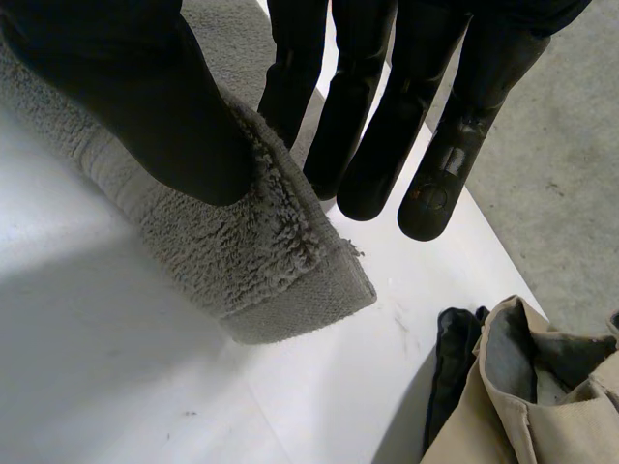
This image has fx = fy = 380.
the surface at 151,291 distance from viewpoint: 7.5 inches
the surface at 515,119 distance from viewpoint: 22.3 inches
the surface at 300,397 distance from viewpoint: 8.7 inches
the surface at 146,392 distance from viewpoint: 6.6 inches
